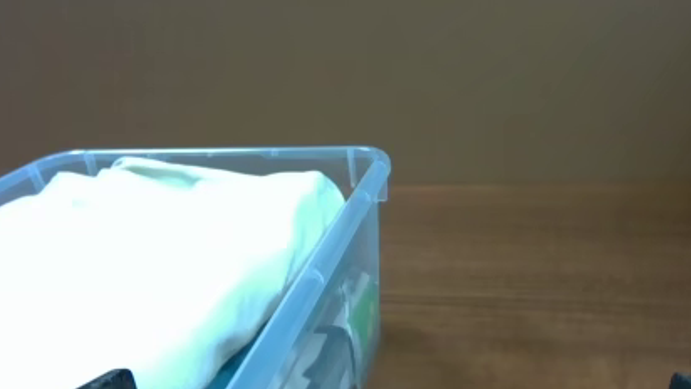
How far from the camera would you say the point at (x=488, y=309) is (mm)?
408 mm
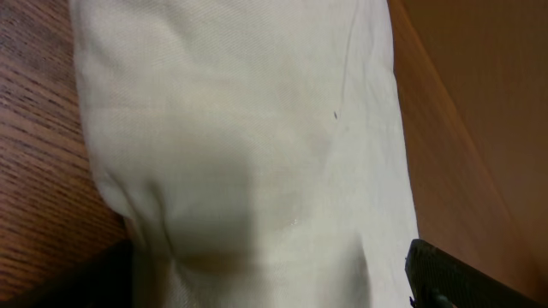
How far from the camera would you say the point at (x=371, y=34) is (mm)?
152 mm
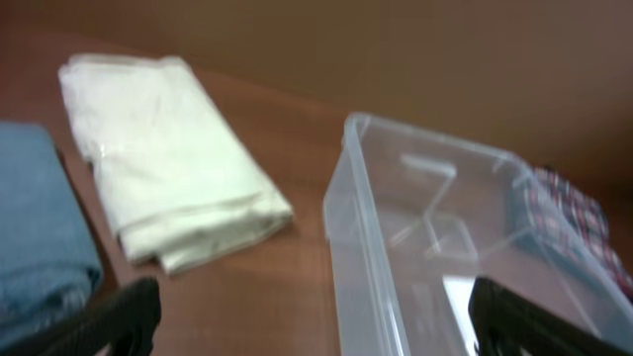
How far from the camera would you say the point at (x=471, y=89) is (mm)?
613 mm
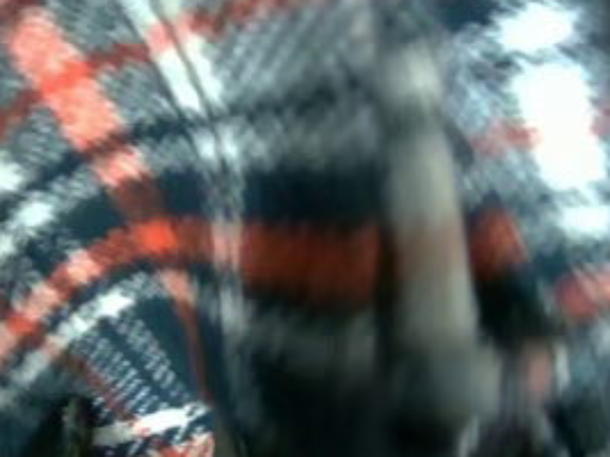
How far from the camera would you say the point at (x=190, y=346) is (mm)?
101 mm
